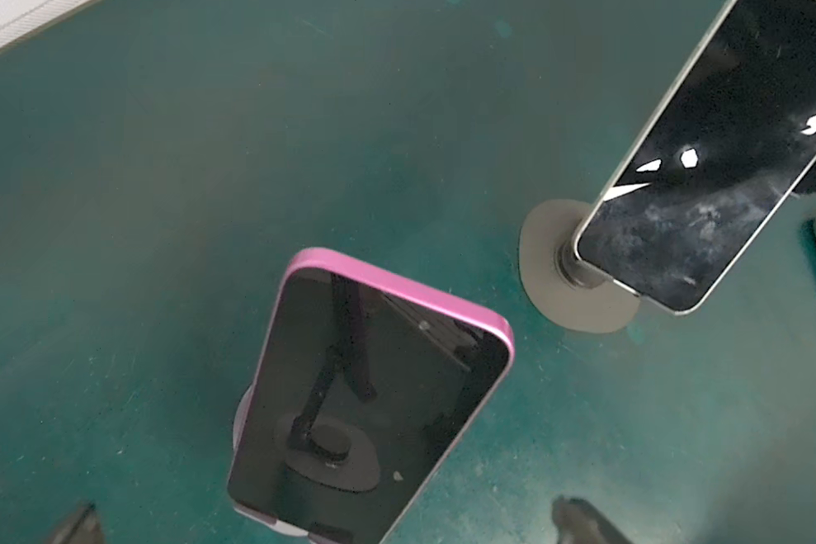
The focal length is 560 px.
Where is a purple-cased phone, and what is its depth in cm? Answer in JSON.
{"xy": [384, 358], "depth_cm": 16.7}
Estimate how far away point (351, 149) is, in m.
0.364
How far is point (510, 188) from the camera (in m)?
0.369
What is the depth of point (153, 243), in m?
0.328
